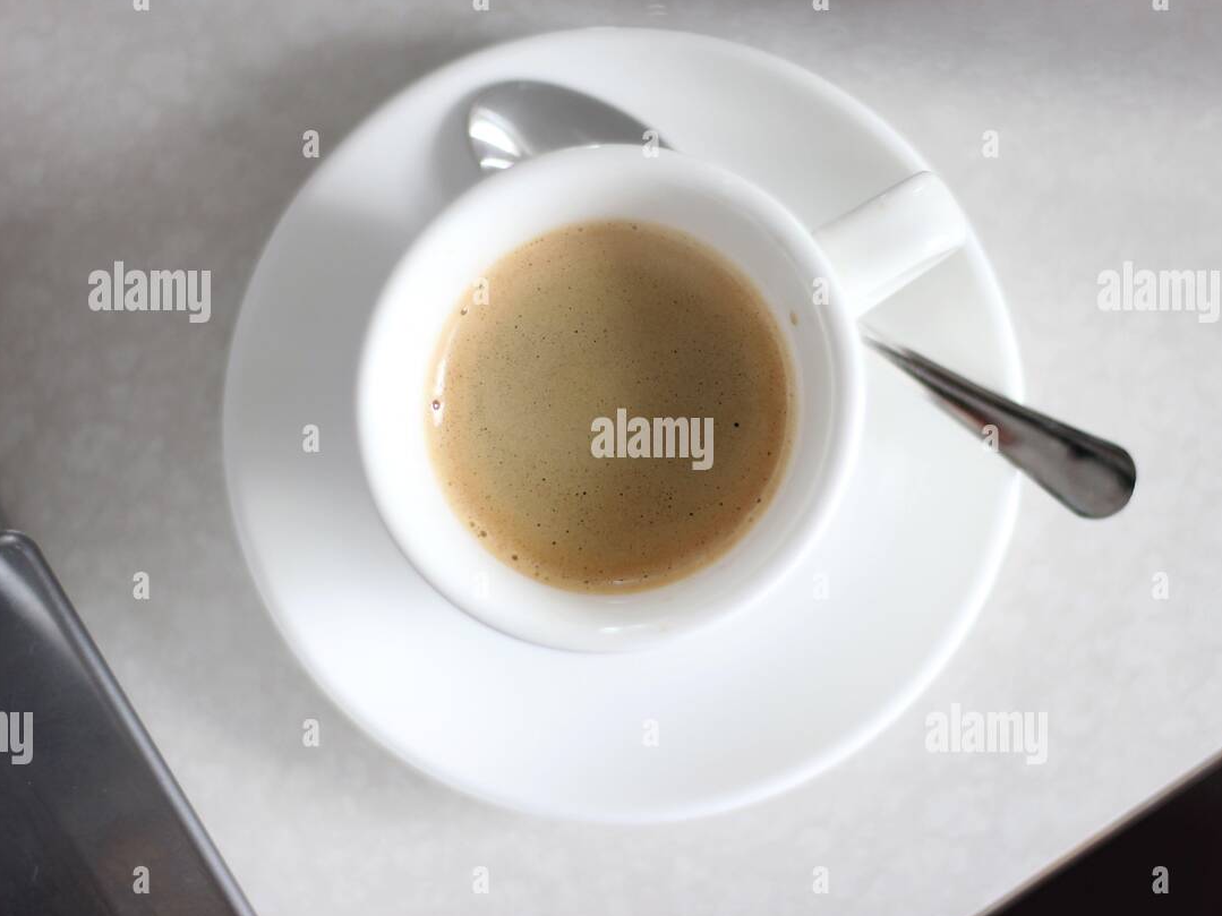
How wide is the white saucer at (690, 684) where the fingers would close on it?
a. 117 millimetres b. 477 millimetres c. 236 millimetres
a

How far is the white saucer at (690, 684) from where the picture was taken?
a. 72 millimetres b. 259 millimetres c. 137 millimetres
b

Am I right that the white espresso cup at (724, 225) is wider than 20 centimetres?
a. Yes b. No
b

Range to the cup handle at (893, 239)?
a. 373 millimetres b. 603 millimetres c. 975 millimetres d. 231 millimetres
d

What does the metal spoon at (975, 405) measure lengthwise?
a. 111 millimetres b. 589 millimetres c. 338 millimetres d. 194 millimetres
a

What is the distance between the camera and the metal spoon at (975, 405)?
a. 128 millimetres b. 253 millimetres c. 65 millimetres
b

